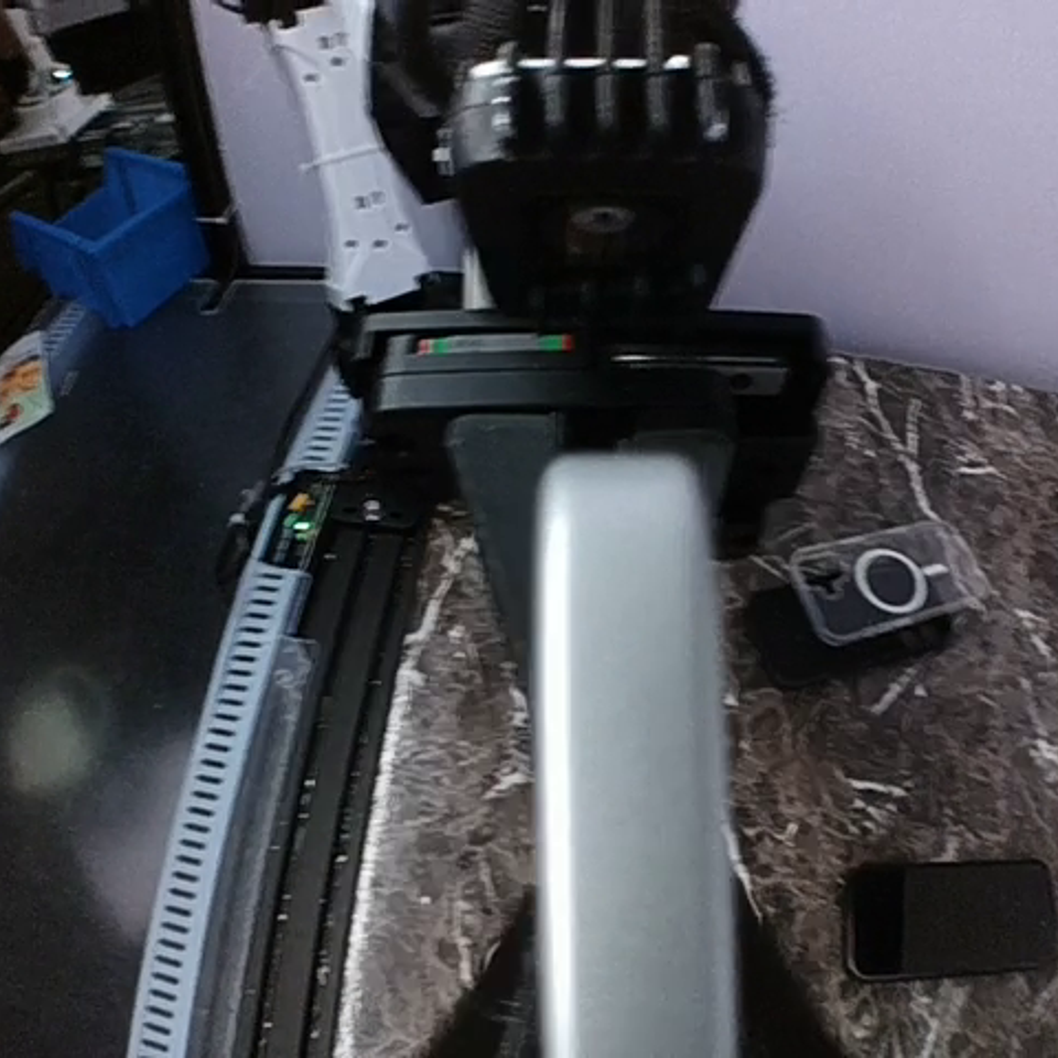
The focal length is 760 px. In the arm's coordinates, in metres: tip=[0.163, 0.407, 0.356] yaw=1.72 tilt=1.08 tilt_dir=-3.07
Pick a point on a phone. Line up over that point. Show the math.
Phone: at (1006, 904)
Going straight down, the gripper lands at: (632, 914)
Offset right in the image ≈ 0.284 m
Offset up in the image ≈ 0.030 m
Image right, in the arm's axes = (cos(yaw), sin(yaw)) = (cos(1.72), sin(1.72)) = (-0.149, 0.989)
Image up, in the arm's axes = (-sin(yaw), cos(yaw)) = (-0.989, -0.149)
Move = offset right × image right + offset up × image up = 0.284 × (-0.149, 0.989) + 0.030 × (-0.989, -0.149) = (-0.072, 0.276) m
Target = tip + move = (0.163, 0.407) + (-0.072, 0.276) = (0.091, 0.683) m
Distance to move = √((-0.072)² + 0.276²) = 0.285 m
Lined up to begin with (within 0.02 m)? 0.285 ≥ 0.02, so no
